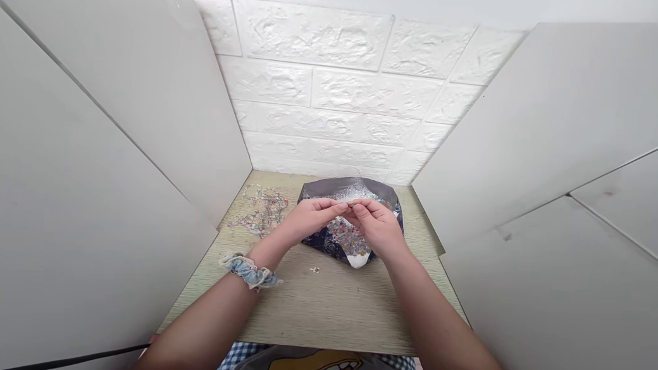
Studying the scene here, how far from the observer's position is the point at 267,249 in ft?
0.771

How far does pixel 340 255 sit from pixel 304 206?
12.5 centimetres

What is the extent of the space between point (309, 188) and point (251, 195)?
12.6 cm

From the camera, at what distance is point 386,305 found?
27.6 cm

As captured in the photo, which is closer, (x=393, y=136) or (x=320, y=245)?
(x=320, y=245)

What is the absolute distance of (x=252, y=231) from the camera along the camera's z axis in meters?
0.351

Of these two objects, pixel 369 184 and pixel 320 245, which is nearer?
pixel 320 245

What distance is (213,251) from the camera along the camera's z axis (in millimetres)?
314

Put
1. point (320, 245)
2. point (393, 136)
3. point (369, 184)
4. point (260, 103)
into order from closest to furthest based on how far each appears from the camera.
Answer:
point (320, 245), point (260, 103), point (393, 136), point (369, 184)

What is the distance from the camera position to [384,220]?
27.2 centimetres

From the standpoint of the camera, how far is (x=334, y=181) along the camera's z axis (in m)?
0.427

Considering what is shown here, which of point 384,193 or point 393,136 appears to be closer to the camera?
point 393,136

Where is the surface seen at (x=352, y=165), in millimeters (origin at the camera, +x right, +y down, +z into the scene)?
(53, -57, 469)

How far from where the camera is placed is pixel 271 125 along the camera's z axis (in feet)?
1.298

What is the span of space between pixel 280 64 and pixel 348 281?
44.2cm

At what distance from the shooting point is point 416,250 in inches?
14.33

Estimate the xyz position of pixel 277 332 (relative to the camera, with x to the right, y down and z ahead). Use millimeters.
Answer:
(-65, 248, 237)

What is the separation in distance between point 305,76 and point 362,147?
0.187 metres

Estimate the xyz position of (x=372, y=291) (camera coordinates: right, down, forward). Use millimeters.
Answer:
(65, 213, 292)

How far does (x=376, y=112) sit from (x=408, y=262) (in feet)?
1.032

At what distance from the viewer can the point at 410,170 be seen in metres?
0.470

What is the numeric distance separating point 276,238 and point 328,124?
0.929ft

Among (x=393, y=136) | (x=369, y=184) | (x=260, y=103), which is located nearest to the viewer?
(x=260, y=103)
